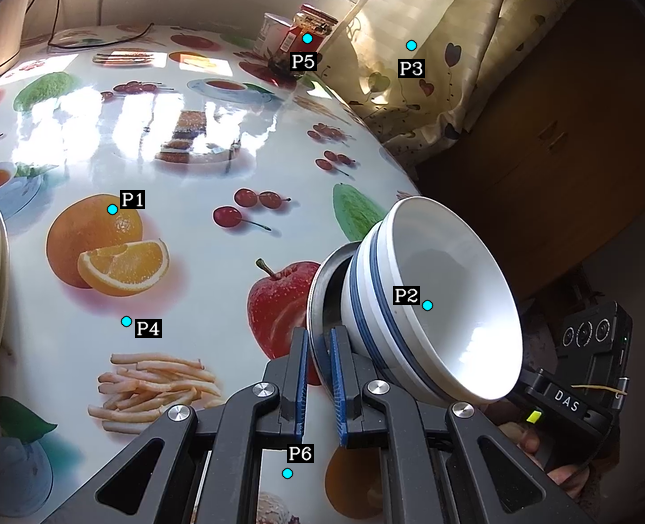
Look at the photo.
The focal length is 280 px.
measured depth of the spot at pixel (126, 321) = 11cm
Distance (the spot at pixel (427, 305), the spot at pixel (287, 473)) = 13cm
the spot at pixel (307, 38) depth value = 32cm
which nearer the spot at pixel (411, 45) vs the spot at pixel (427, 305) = the spot at pixel (427, 305)
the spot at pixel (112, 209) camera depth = 13cm
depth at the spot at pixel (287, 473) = 11cm
